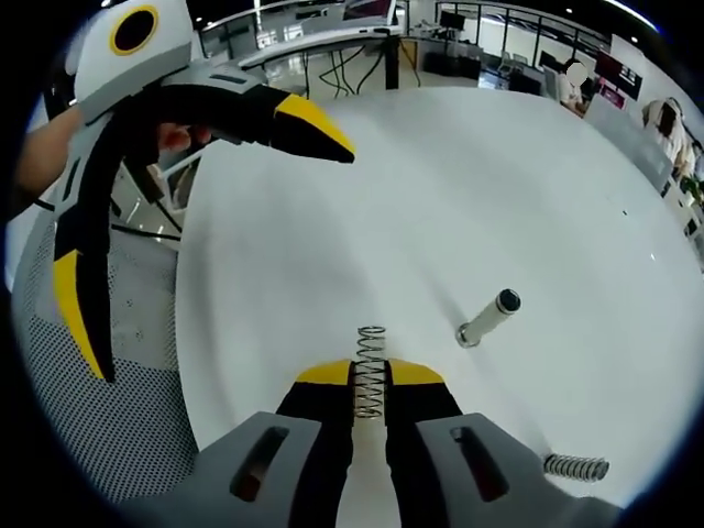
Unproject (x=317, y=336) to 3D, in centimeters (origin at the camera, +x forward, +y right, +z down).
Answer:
(13.8, -2.8, 4.8)

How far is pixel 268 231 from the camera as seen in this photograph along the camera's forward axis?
19.0cm

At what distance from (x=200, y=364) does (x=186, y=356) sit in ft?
0.058

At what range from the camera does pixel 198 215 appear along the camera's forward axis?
217 mm

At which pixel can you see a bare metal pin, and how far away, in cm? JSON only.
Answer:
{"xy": [490, 316], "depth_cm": 9.2}

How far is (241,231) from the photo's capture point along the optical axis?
19.4cm

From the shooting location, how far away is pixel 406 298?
0.148 meters

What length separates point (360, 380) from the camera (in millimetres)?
109

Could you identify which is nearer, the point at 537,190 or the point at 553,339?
the point at 553,339

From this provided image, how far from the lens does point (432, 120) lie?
30.3 cm

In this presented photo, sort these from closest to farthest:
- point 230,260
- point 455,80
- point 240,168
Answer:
point 230,260 < point 240,168 < point 455,80

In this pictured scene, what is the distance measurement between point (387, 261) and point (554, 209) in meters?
0.202

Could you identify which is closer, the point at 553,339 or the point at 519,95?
the point at 553,339

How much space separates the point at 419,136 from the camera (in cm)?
27.0

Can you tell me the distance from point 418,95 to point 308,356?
50.0 cm

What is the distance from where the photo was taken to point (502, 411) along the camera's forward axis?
9.9 centimetres

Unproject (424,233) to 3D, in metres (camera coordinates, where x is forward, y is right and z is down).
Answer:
(0.177, 0.048, -0.020)

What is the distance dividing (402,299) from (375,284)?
21 mm

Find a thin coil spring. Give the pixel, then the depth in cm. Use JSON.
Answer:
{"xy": [371, 372], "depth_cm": 11.4}
